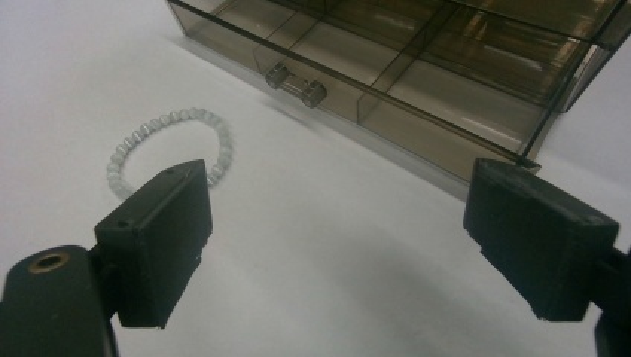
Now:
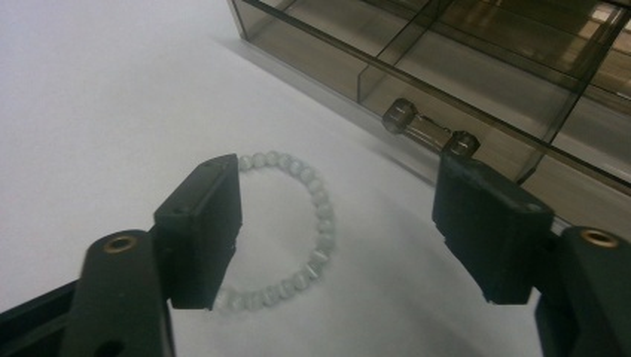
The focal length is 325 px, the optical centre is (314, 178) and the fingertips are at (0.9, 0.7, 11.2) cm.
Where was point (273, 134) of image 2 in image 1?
[196, 98]
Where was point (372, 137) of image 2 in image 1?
[267, 96]
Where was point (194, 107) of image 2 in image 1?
[143, 84]
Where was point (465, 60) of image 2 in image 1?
[344, 41]
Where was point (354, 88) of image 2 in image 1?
[254, 62]
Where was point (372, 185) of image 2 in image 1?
[261, 126]
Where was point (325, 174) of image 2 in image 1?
[228, 121]
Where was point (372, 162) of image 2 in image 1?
[264, 112]
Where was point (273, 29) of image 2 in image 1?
[209, 27]
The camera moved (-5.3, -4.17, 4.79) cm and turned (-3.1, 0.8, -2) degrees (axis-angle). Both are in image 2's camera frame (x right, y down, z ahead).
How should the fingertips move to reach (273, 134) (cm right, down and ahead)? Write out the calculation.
In image 1: (196, 98)
Lens distortion: small
Corrected for the turn = (196, 98) rotated by (3.1, -0.8, 2) degrees = (192, 74)
Parallax in x = 192 - 273 = -81 px
Pixels from centre = 192 - 314 = -122 px
Depth = (focal length * move right - pixels from centre * move ahead) / parallax = (325 * (-5.3) - (-122) * 4.79) / (-81) = (-1722.5 - (-584.38)) / (-81) = -1138.12 / (-81) = 14.1 cm
Right of the camera = (x - centre x) * depth / focal length = (273 - 314) * 14.1 / 325 = -1.8 cm
Down from the camera = (y - centre y) * depth / focal length = (134 - 178) * 14.1 / 325 = -1.9 cm
From the fingertips = (right, down, depth) - fingertips = (-1.8, -1.9, 14.1) - (0.9, 0.7, 11.2) = (-2.7, -2.6, 2.9) cm
Between the fingers? no
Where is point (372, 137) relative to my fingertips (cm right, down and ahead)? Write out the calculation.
In image 1: (267, 96)
Lens distortion: small
Corrected for the turn = (267, 96) rotated by (3.1, -0.8, 2) degrees = (265, 75)
Parallax in x = 265 - 372 = -107 px
Pixels from centre = 265 - 314 = -49 px
Depth = (focal length * move right - pixels from centre * move ahead) / parallax = (325 * (-5.3) - (-49) * 4.79) / (-107) = (-1722.5 - (-234.71)) / (-107) = -1487.79 / (-107) = 13.9 cm
Right of the camera = (x - centre x) * depth / focal length = (372 - 314) * 13.9 / 325 = 2.5 cm
Down from the camera = (y - centre y) * depth / focal length = (137 - 178) * 13.9 / 325 = -1.8 cm
From the fingertips = (right, down, depth) - fingertips = (2.5, -1.8, 13.9) - (0.9, 0.7, 11.2) = (1.6, -2.5, 2.7) cm
Between the fingers? no
